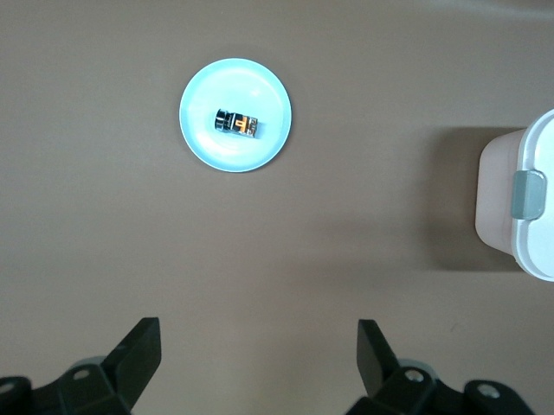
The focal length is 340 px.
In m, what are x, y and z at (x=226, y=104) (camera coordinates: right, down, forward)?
(-0.090, -0.181, 0.567)

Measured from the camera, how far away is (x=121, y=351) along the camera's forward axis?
12.0cm

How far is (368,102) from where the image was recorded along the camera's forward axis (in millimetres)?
576

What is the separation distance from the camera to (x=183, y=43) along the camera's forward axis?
1.839 ft

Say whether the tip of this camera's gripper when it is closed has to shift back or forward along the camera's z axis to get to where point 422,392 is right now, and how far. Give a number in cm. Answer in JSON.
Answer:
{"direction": "back", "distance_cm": 6.7}

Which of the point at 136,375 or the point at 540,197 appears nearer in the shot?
the point at 136,375

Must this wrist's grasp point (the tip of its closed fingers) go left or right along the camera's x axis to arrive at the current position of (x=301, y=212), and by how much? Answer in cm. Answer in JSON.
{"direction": "right", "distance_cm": 4.9}

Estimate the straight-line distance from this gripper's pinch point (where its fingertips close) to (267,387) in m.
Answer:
0.53

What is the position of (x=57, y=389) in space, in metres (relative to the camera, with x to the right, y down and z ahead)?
(-0.067, 0.054, 0.100)

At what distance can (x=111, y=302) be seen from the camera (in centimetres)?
59.6

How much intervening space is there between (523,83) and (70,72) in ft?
2.55

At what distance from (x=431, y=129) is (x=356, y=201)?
0.597ft

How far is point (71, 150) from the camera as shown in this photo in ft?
1.87

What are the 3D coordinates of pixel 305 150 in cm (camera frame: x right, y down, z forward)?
(4.5, -10.4, 58.1)

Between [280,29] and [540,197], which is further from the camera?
[280,29]

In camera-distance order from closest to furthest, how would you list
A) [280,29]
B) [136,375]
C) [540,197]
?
1. [136,375]
2. [540,197]
3. [280,29]

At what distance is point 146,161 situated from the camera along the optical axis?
1.889 feet

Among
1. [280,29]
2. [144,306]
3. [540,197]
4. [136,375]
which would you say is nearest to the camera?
[136,375]

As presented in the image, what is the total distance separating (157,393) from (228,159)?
1.476 feet

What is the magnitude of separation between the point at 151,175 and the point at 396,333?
0.52 meters

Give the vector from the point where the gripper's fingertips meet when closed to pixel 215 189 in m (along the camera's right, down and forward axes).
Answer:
(-0.100, -0.099, 0.419)

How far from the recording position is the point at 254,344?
61.0 cm

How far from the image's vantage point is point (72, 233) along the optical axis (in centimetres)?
58.4

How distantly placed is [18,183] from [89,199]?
0.405ft

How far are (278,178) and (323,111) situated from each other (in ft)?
0.45

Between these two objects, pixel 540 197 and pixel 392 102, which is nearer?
pixel 540 197

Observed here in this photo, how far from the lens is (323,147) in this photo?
58.1cm
